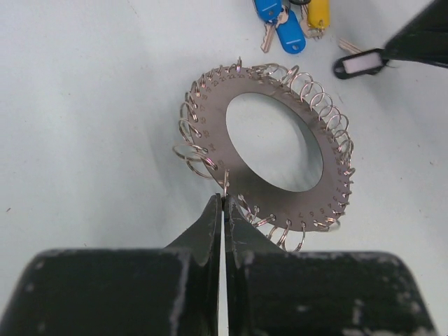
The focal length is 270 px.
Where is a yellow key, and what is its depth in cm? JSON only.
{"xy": [318, 14], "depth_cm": 26.2}
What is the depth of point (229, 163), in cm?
17.1
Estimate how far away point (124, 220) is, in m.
0.196
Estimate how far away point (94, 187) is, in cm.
19.7
